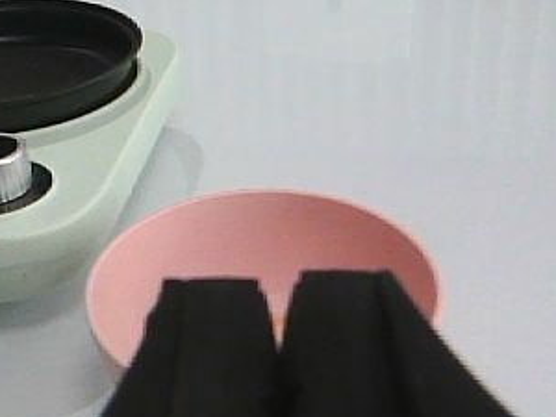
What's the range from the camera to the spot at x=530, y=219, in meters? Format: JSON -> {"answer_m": 0.494}
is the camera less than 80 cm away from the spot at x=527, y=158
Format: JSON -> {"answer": true}
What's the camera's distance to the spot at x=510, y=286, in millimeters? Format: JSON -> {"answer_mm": 442}
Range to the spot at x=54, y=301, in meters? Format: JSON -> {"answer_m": 0.432}
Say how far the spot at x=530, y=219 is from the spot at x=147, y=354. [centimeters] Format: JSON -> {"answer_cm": 42.1}
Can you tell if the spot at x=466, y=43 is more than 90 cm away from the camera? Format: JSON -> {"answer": false}
